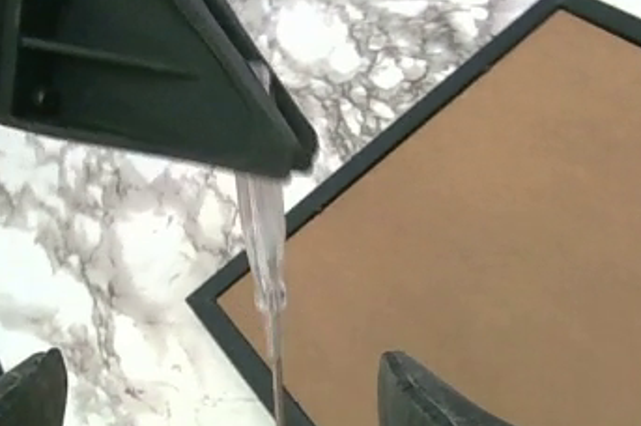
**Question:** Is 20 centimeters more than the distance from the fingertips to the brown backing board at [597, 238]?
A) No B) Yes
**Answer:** A

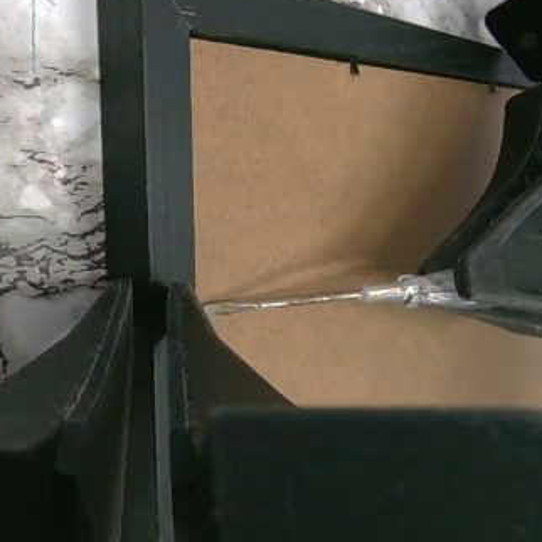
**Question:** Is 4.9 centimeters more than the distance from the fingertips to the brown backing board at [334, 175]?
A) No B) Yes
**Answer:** A

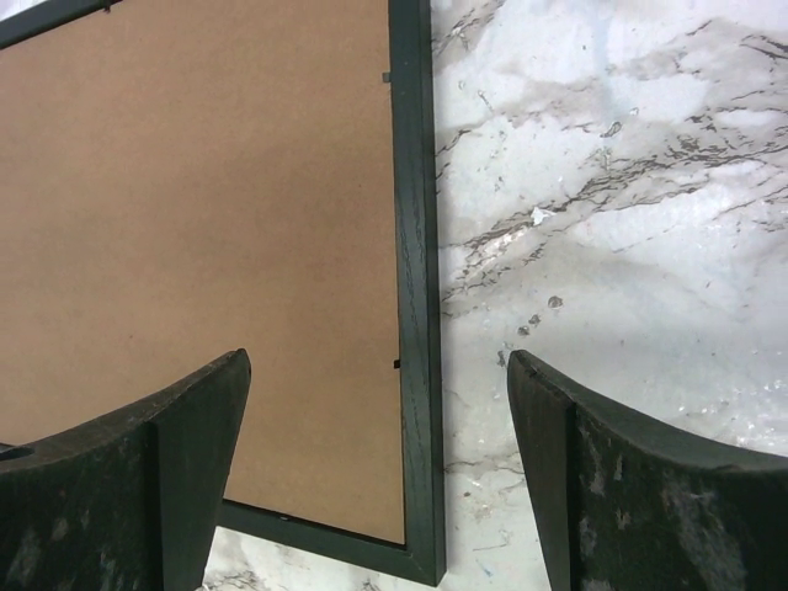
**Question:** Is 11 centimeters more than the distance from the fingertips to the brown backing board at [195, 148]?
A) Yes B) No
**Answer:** B

